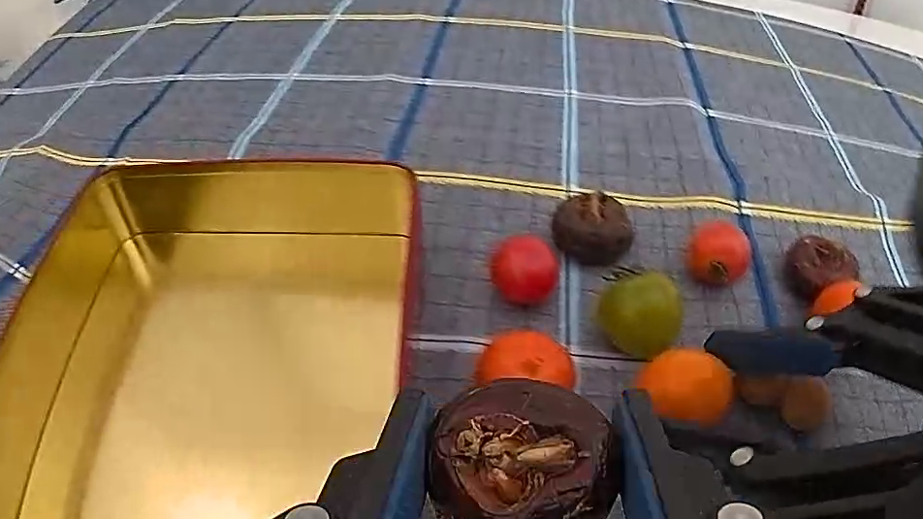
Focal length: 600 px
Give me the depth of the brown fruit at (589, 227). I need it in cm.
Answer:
28.8cm.
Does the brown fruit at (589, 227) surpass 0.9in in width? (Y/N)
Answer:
Y.
